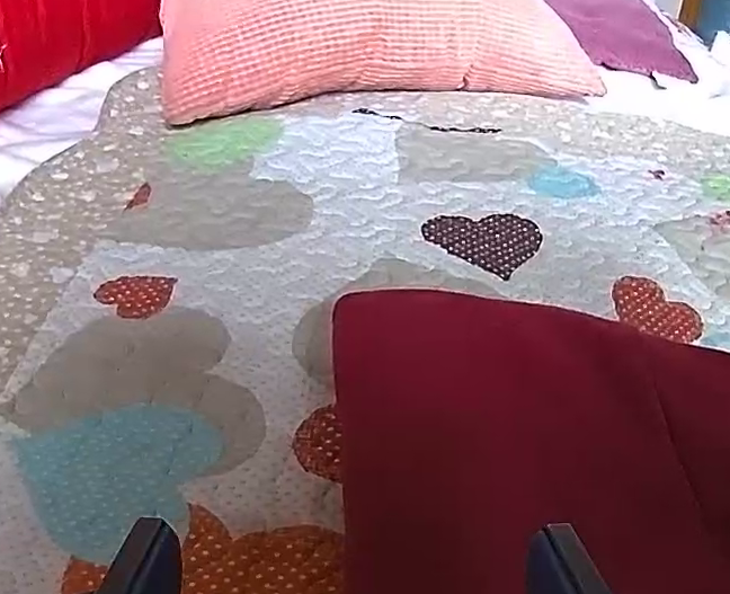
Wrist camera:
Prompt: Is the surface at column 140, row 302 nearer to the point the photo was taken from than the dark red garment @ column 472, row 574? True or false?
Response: False

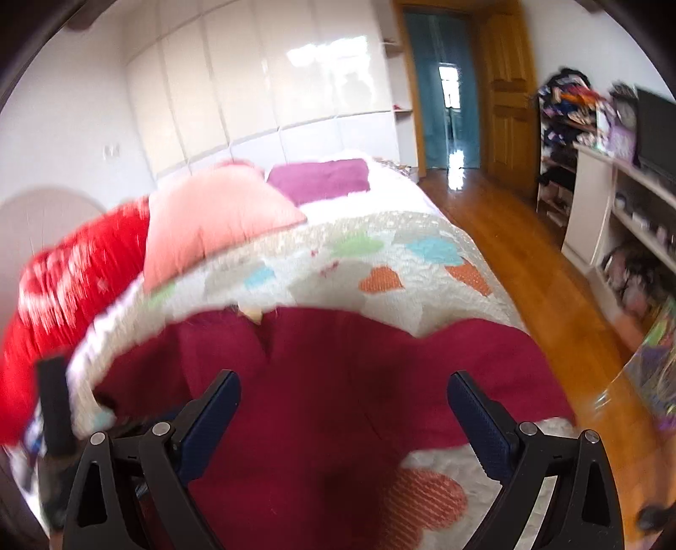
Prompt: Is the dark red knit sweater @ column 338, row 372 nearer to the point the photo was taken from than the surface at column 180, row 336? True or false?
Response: True

